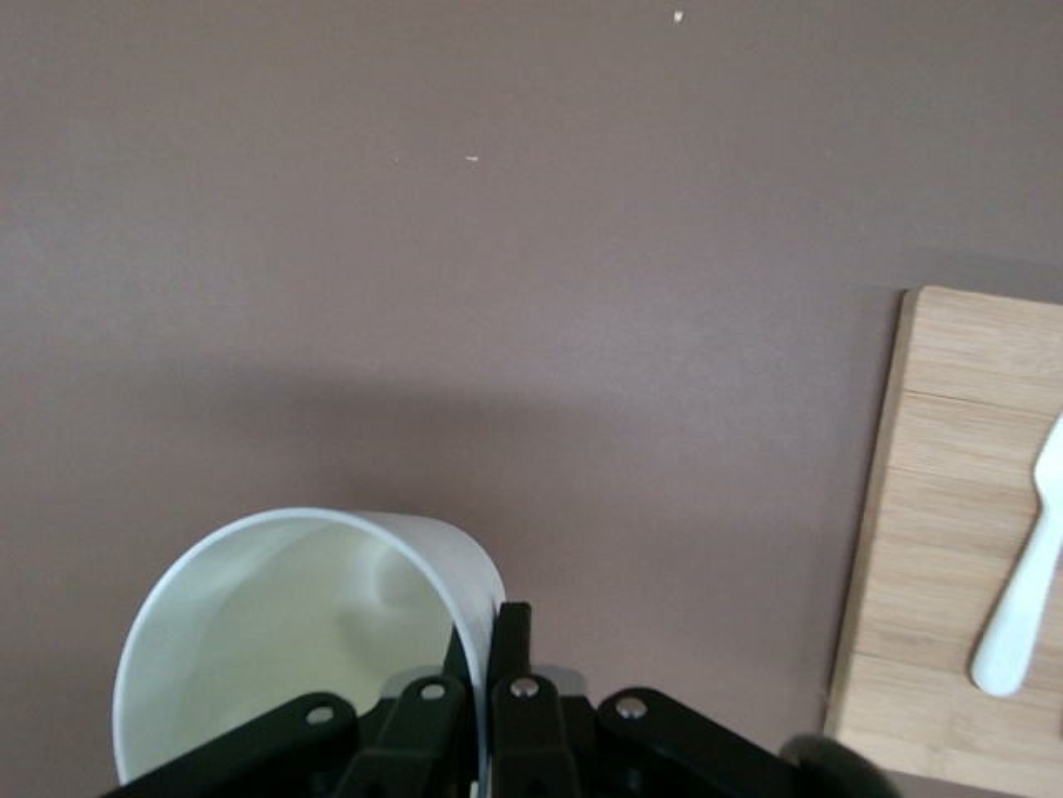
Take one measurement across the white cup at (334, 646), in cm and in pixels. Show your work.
Actual span ~ 7.4 cm
Endpoints: (125, 645), (489, 647)
Span in the image = sqrt((489 - 125)**2 + (647 - 645)**2) = 364 px
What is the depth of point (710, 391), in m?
0.323
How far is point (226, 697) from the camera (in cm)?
15.4
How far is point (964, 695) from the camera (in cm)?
30.7
